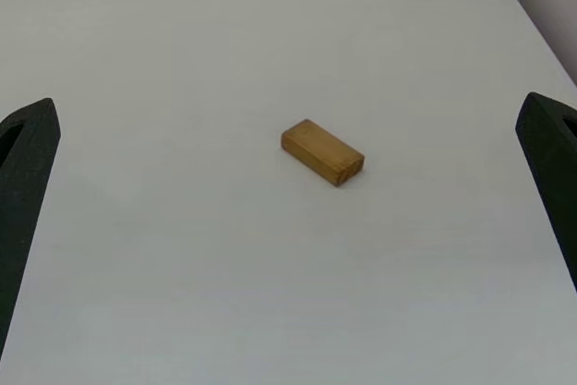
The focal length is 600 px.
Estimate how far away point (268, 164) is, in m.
0.444
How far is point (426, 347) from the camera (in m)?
0.328
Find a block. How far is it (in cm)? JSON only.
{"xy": [309, 142], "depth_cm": 44.4}
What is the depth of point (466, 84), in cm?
52.3
